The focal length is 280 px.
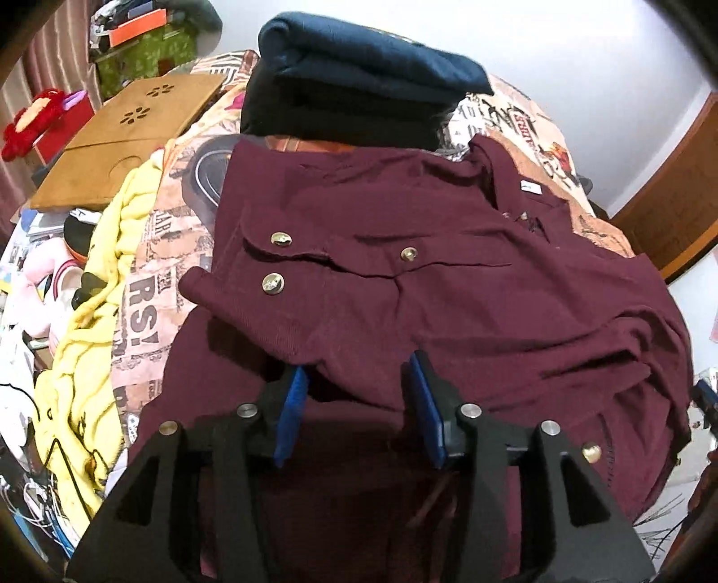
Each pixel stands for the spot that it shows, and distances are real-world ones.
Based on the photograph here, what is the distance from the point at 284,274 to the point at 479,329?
11.1 cm

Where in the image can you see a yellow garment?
(90,359)

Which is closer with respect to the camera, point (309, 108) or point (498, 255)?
point (498, 255)

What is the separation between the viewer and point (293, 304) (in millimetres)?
135

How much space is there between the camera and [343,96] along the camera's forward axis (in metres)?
0.232

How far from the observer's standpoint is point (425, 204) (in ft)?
0.686

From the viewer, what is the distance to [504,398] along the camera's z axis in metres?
0.122

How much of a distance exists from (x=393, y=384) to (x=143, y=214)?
26.6 centimetres

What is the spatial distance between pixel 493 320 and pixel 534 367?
0.038 meters

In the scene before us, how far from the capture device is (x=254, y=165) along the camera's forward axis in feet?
0.622

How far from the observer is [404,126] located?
0.897 feet

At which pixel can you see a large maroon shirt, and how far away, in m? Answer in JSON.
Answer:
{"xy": [449, 278], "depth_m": 0.158}

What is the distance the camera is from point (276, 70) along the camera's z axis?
189 millimetres

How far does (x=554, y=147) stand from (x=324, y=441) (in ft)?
2.780

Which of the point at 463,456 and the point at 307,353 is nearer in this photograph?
the point at 463,456

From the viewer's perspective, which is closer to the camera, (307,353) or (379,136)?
(307,353)

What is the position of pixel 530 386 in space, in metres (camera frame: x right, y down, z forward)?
(0.094, 0.054, 0.126)

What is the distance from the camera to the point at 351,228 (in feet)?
0.613

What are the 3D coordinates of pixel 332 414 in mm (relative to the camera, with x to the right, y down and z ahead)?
(-11, 53, 108)

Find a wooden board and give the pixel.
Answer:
(121, 135)
